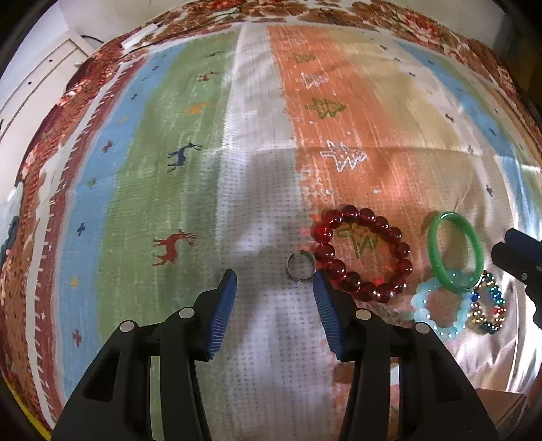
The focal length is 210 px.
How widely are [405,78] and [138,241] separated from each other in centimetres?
40.7

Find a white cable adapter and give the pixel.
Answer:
(138, 35)

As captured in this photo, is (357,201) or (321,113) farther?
(321,113)

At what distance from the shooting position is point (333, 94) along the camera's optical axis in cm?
19.9

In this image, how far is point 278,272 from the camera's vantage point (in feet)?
0.43

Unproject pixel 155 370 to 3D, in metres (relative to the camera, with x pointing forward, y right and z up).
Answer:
(0.105, -0.086, -0.106)

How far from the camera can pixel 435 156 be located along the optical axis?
16.1cm

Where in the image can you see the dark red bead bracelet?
(362, 252)

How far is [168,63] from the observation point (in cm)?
27.1

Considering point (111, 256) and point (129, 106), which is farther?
point (129, 106)

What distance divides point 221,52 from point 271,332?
0.40 m

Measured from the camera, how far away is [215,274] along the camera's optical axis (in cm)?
13.1

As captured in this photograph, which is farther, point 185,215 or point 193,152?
point 193,152

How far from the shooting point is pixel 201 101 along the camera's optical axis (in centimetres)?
20.5

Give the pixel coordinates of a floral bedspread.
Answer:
(305,17)

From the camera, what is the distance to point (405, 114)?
18.4 centimetres

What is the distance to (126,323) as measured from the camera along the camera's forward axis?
0.06 m

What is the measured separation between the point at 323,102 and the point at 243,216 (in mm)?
154

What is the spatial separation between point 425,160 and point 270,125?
15.9 centimetres

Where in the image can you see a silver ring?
(300, 266)

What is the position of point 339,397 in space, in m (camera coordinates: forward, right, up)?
(0.096, 0.043, -0.114)
